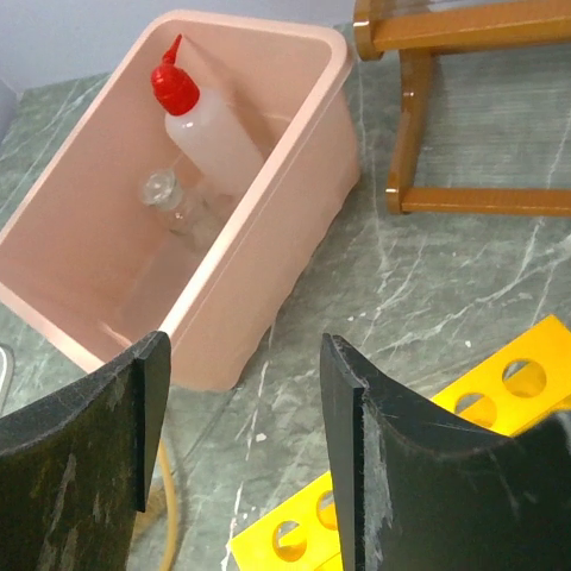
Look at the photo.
On which side should I place a label so it stays clear of the pink tub seen at <88, 268>, right or left?
=> right
Using clock directions with 12 straight ahead, is the pink tub seen at <88, 268> nearer 9 o'clock or 3 o'clock for someone in front of the camera facing it?
=> 3 o'clock
In a list sorted by decreasing x-coordinate, would an object exactly at the image centre come before or after the yellow holed rack seen at <529, 381>?
=> after
